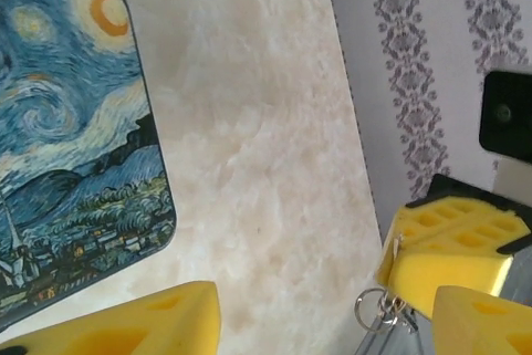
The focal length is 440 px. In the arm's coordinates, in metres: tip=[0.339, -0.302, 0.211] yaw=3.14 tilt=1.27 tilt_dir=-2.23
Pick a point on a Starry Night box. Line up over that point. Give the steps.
Starry Night box: at (76, 204)
Where the gripper would land: (6, 309)
Offset right in the picture ≈ 0.015 m
Offset up in the picture ≈ 0.040 m
Picture right, in the arm's axes = (cos(yaw), sin(yaw)) = (cos(3.14), sin(3.14)) = (-1.000, 0.002)
Picture up, in the arm's axes = (-sin(yaw), cos(yaw)) = (-0.002, -1.000)
Move = offset right * picture right + offset up * picture up = 0.015 * (-1.000, 0.002) + 0.040 * (-0.002, -1.000) = (-0.015, -0.040) m
Target = tip + move = (0.339, -0.302) + (-0.015, -0.040) = (0.324, -0.342) m
Distance to move = sqrt((-0.015)^2 + (-0.040)^2) = 0.043 m
Lined up before the move (within 0.02 m)? 0.043 >= 0.02, so no
